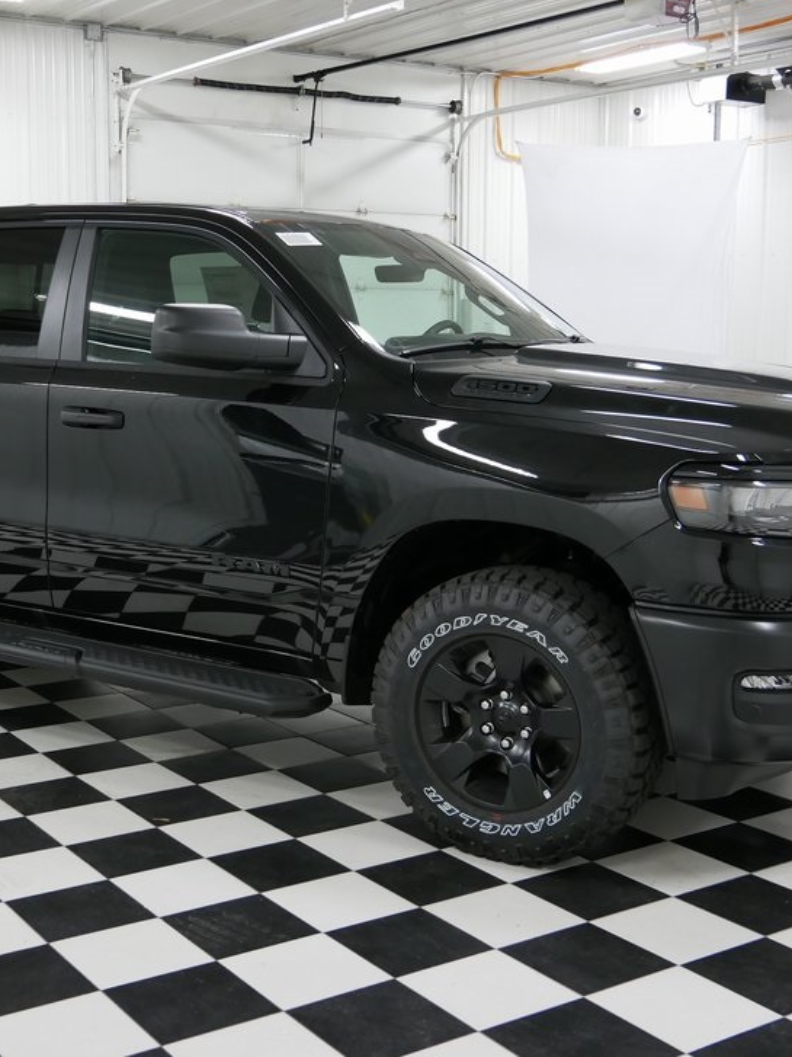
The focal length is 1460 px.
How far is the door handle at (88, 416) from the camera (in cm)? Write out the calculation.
Edge pixels: (59, 416), (124, 421)
Real size ≈ 21.5 cm
Size in pixels = √((124 - 59)² + (421 - 416)²) = 65 px
Depth = focal length · real size / size in pixels = 1460 · 21.5 / 65 = 482.9 cm
